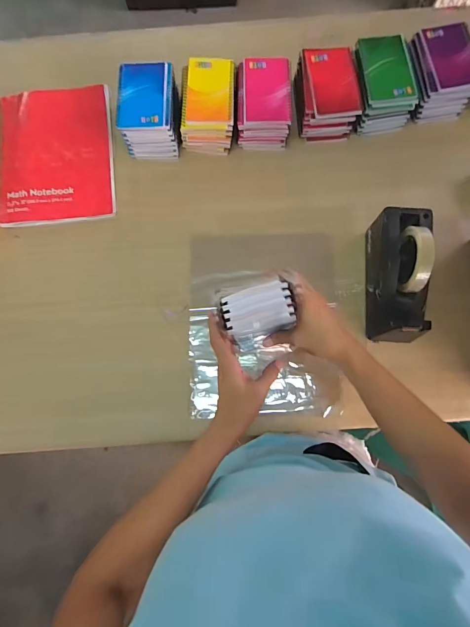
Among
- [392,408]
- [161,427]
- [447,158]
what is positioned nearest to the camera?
[392,408]

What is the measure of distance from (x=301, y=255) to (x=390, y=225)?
15.7cm

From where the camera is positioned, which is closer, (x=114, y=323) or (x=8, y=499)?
(x=114, y=323)

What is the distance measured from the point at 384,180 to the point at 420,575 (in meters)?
0.623

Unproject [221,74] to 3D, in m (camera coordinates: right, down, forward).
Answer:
(-0.024, -0.435, 0.635)

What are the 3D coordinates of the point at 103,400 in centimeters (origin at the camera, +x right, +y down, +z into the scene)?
(-26.7, 17.7, 70.9)

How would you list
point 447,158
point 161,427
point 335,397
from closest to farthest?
point 335,397, point 447,158, point 161,427

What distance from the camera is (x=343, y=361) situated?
1.351 feet

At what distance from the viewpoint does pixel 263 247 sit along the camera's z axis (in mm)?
654

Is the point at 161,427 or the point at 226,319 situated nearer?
the point at 226,319

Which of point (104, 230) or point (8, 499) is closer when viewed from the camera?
point (104, 230)

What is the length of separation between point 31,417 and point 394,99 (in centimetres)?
86.8

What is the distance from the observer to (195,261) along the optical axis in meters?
0.653

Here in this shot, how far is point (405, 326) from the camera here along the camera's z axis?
0.522 metres

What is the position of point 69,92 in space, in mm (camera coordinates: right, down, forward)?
(-339, -453, 715)

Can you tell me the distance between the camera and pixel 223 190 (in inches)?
26.20

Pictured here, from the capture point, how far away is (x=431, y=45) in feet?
2.123

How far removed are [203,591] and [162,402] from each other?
57.4 cm

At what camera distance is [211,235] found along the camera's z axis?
65.9 centimetres

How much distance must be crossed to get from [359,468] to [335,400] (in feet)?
0.456

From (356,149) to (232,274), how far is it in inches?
13.21

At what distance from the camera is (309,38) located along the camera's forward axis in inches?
29.73

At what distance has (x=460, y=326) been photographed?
0.612 m
